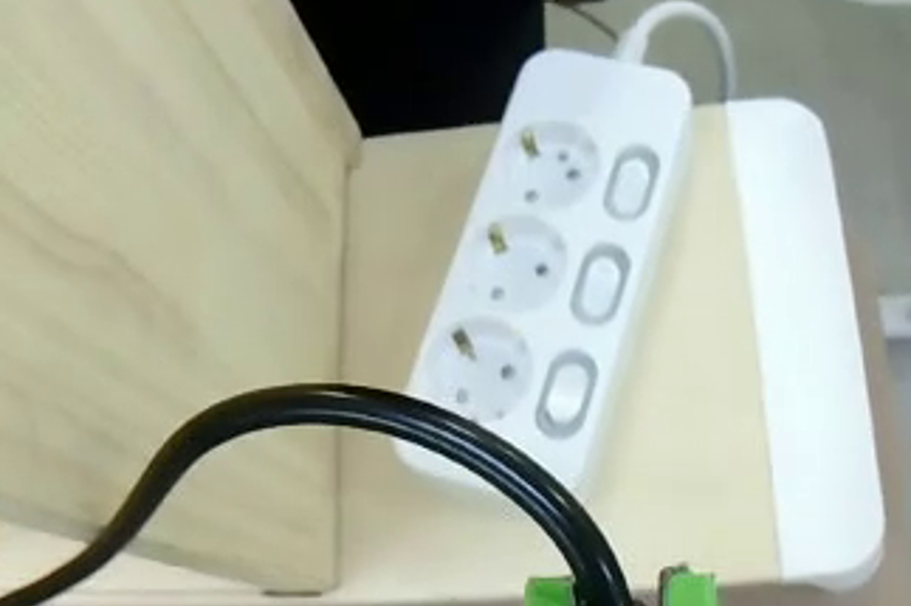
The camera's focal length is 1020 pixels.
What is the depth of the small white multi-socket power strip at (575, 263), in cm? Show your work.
Real size ≈ 7.3 cm
Edges: (465, 227), (647, 288)
Size in pixels = sqrt((647 - 465)^2 + (288 - 227)^2) = 192 px
Depth = focal length * real size / size in pixels = 1020 * 7.3 / 192 = 38.8 cm
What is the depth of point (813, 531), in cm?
36.4
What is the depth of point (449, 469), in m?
0.341
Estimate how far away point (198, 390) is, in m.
0.264
